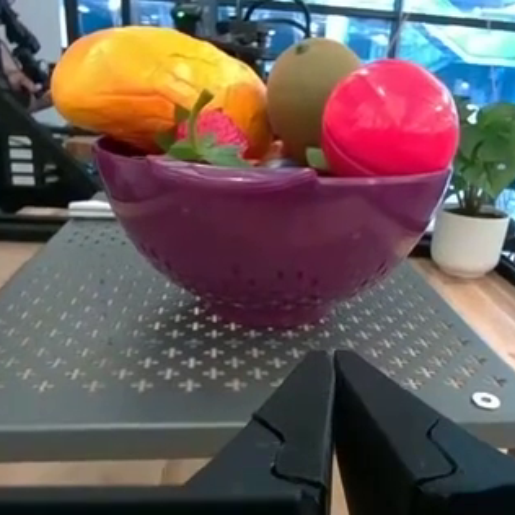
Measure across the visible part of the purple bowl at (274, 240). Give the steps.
Physical size ~ 10.1 cm
Opposite edges: (123, 227), (406, 254)
Size in the image = sqrt((406 - 123)**2 + (254 - 227)**2) = 284 px
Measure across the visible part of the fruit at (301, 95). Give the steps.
Physical size ~ 4.7 cm
Opposite edges: (280, 137), (330, 40)
Size in the image = sqrt((330 - 280)**2 + (137 - 40)**2) = 109 px
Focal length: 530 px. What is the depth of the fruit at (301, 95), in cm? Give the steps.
Distance = focal length * physical size / size in the image = 530 * 4.7 / 109 = 22.9 cm
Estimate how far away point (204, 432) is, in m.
0.16
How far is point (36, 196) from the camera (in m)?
0.81
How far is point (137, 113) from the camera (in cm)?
20.3
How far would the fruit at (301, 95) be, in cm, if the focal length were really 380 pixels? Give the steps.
Distance = focal length * physical size / size in the image = 380 * 4.7 / 109 = 16.4 cm
